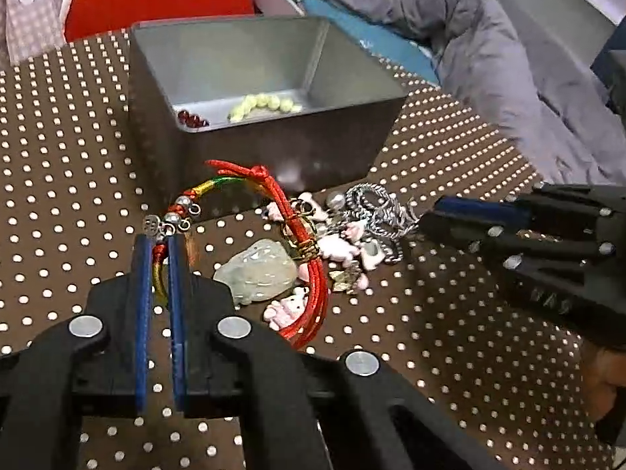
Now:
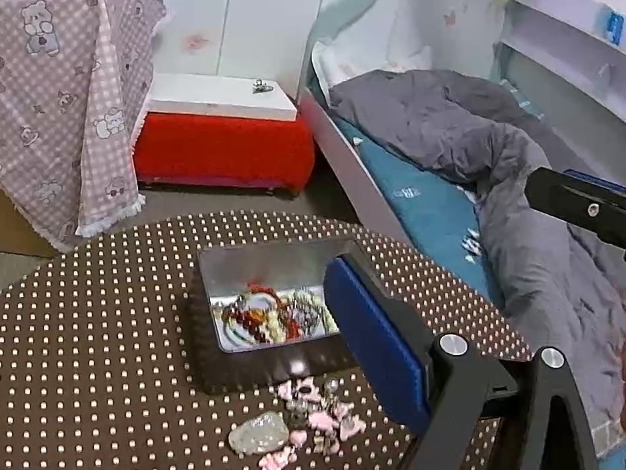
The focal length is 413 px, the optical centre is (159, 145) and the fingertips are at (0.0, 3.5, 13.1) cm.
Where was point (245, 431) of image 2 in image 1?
[236, 269]
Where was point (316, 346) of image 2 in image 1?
[310, 137]
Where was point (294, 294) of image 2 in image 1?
[264, 97]
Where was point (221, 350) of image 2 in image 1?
[182, 133]
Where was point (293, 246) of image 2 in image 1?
[257, 28]
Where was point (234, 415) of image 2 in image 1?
[215, 250]
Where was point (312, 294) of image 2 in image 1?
[285, 97]
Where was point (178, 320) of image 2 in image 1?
[120, 136]
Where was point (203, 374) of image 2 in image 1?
[161, 188]
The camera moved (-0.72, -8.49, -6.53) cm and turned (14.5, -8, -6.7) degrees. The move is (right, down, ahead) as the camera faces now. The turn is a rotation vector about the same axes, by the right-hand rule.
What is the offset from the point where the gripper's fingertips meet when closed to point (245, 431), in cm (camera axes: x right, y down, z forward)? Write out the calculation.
Match in image 1: (236, 269)
Lens distortion: too large to triangulate
Depth ≈ 22.5 cm
Right of the camera ≈ 5.8 cm
Down from the camera ≈ 19.3 cm
Offset = (right, down, depth) - fingertips = (5.8, 19.3, 22.5) - (0.0, 3.5, 13.1) = (5.8, 15.8, 9.4) cm
Between the fingers? no
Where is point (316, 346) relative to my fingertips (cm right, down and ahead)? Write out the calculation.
Match in image 1: (310, 137)
Lens distortion: too large to triangulate
Depth ≈ 23.9 cm
Right of the camera ≈ 10.5 cm
Down from the camera ≈ 13.5 cm
Offset = (right, down, depth) - fingertips = (10.5, 13.5, 23.9) - (0.0, 3.5, 13.1) = (10.5, 10.0, 10.8) cm
Between the fingers? no
